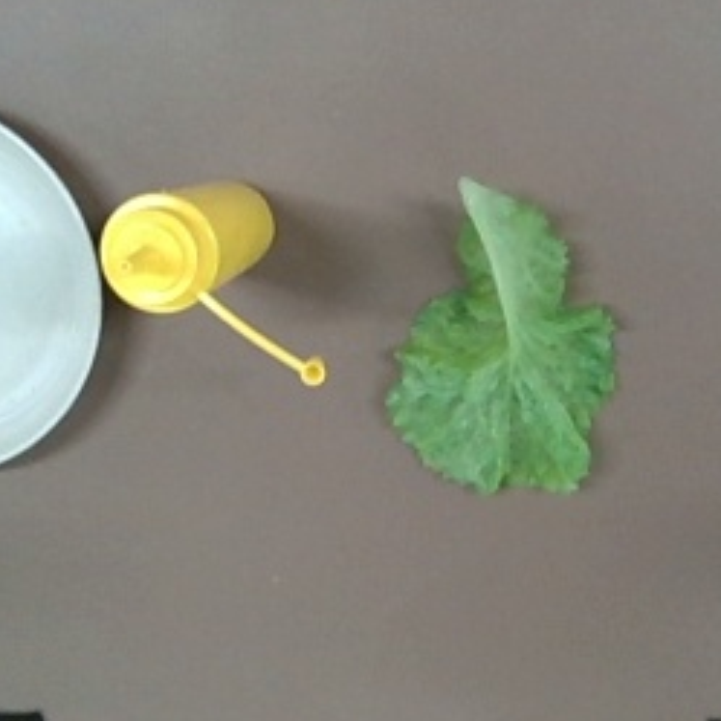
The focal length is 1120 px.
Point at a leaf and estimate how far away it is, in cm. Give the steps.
Pixel: (505, 377)
Opposite edges: (465, 485), (557, 238)
Size in the image = sqrt((557 - 465)^2 + (485 - 238)^2) = 264 px
Physical size: about 13.9 cm
Depth = focal length * physical size / size in the image = 1120 * 13.9 / 264 = 59.0 cm
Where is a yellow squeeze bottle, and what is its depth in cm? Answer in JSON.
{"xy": [178, 244], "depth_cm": 43.0}
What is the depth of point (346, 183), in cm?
57.5
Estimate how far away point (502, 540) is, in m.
0.612
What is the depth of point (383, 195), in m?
0.576
